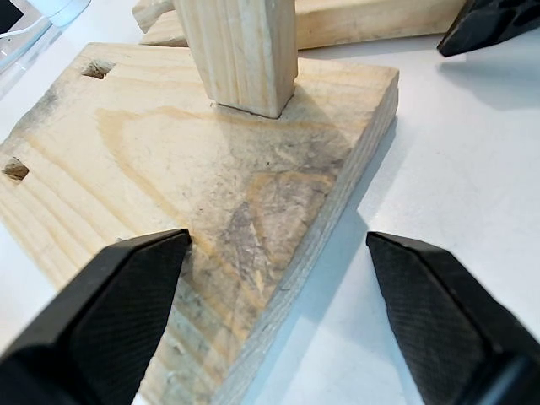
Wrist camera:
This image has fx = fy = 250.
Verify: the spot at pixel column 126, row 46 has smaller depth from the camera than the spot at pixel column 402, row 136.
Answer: no
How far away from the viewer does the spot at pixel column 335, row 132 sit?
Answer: about 9.7cm
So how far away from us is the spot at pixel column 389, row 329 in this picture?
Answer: about 9.1cm
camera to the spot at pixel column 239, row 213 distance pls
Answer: about 9.5cm
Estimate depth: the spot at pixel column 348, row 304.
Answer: about 9.9cm
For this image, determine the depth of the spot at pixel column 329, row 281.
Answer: about 10.5cm
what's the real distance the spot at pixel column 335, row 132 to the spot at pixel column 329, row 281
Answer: about 5.9cm
